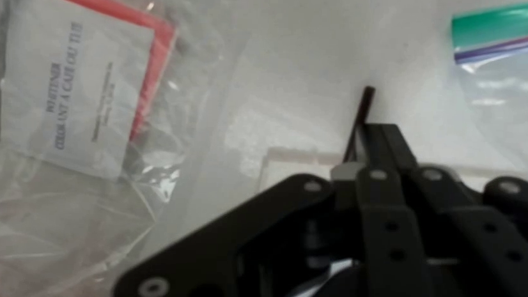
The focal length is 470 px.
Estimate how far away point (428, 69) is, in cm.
16.4
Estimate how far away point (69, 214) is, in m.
0.179
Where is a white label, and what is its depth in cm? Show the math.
Position in the image: (76, 58)
Opposite edges: (5, 65), (138, 98)
Size in pixels = √((138 - 5)² + (98 - 65)²) = 137 px
Real size ≈ 4.3 cm
Depth = focal length · real size / size in pixels = 470 · 4.3 / 137 = 14.8 cm
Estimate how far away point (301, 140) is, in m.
0.177
